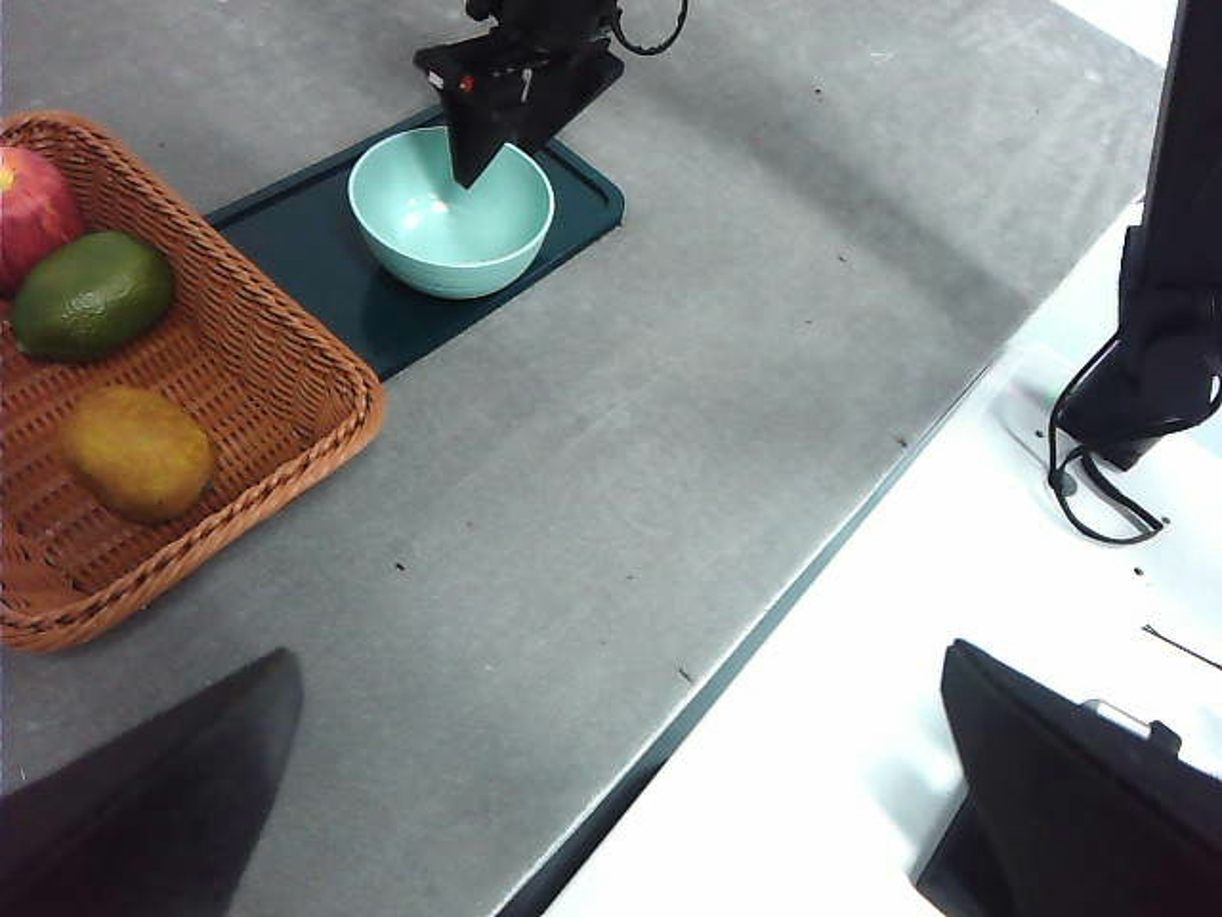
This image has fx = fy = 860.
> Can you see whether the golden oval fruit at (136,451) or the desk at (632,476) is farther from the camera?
the desk
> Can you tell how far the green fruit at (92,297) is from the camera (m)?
0.439 m
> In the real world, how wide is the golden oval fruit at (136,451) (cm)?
6.8 cm
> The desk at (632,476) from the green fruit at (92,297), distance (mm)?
295 mm
